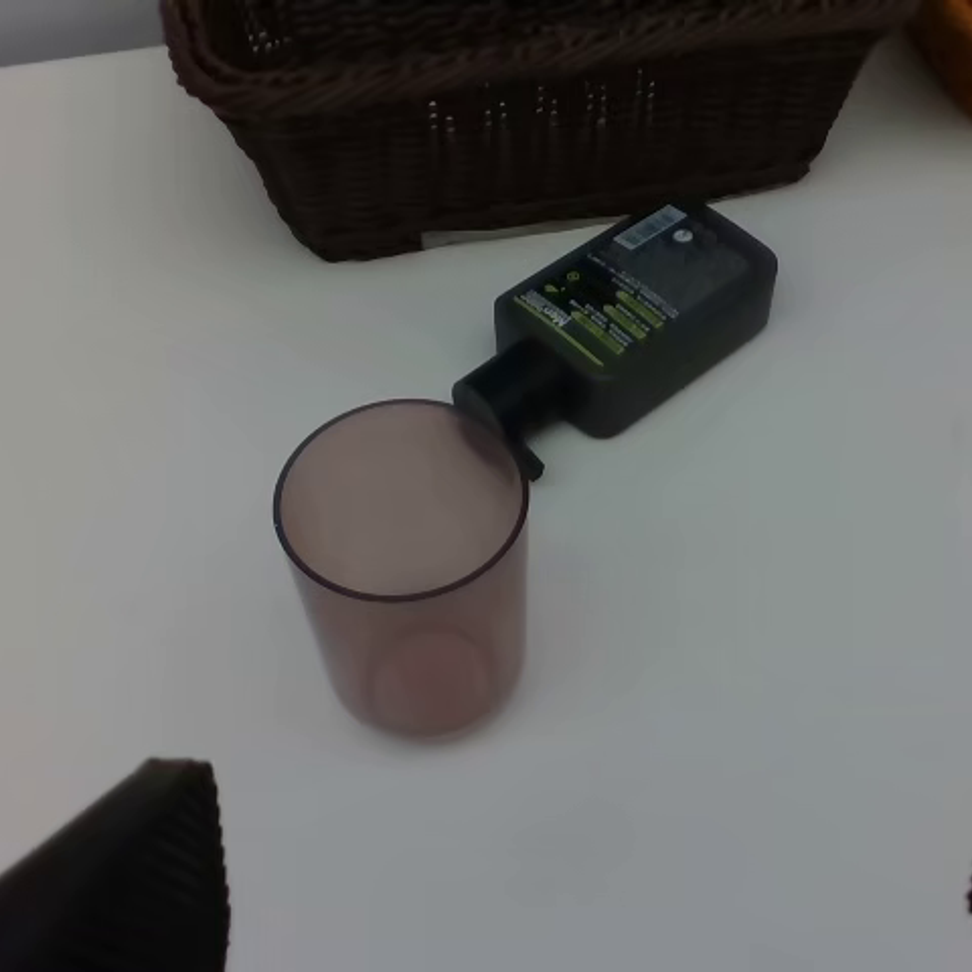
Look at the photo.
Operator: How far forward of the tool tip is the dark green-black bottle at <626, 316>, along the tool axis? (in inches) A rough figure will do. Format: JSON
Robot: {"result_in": 14}
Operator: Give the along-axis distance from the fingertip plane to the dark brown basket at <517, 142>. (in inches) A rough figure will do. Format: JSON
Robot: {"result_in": 16}
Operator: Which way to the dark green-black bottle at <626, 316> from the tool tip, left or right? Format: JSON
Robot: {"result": "right"}
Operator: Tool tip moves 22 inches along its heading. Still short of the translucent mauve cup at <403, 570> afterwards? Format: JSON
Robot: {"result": false}
